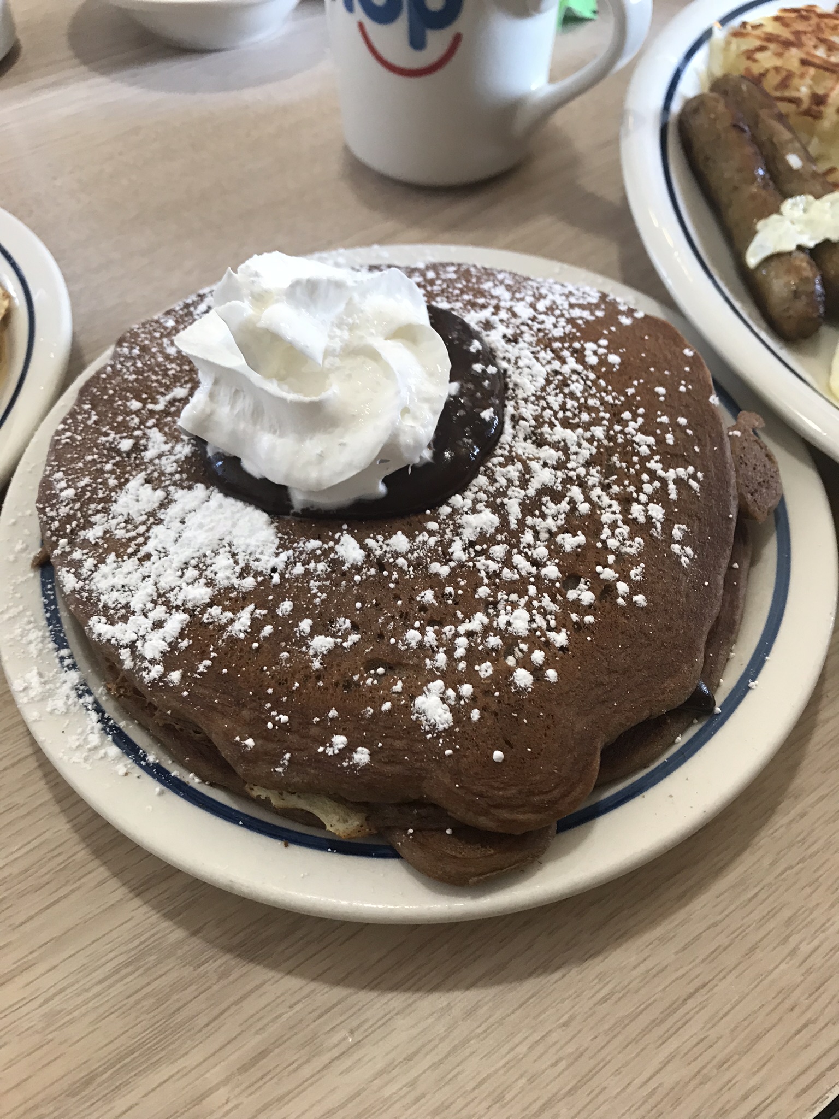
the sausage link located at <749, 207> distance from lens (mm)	314
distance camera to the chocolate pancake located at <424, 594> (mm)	229
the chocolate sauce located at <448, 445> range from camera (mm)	247
